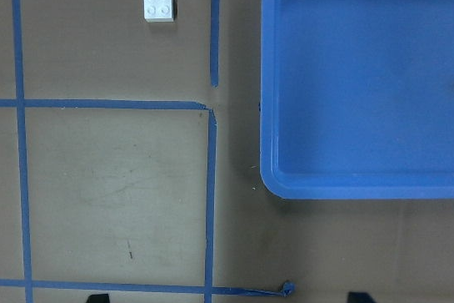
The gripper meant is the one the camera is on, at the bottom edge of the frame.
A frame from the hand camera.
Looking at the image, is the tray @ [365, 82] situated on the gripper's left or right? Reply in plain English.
Right, that's it.
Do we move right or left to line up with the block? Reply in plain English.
My answer: left.
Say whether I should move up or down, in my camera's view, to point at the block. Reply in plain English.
Up, toward the block.
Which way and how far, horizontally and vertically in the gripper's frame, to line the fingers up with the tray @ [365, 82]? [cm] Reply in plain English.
Go 18.3 cm to the right and 11.6 cm up.
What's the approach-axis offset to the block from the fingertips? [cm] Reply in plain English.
Close to 31.0 cm.
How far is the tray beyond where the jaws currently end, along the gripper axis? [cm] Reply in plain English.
That'd be 31.1 cm.
